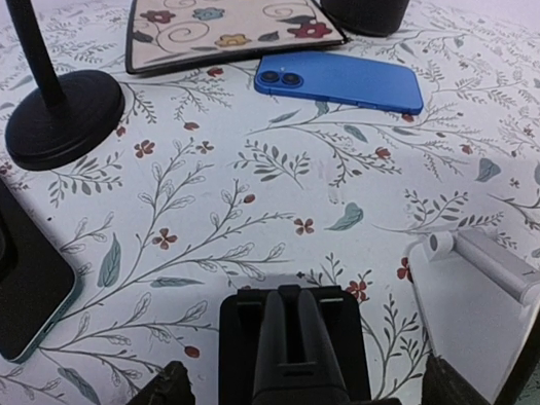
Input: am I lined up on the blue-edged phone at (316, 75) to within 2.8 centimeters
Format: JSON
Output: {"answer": false}
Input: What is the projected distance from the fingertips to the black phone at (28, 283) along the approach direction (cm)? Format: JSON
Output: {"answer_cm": 5.8}
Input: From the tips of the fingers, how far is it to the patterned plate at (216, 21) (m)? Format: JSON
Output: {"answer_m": 0.362}
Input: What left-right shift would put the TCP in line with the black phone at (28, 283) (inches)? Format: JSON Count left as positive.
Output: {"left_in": 6.3}
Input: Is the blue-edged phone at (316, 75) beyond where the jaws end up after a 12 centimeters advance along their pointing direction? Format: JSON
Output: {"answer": true}
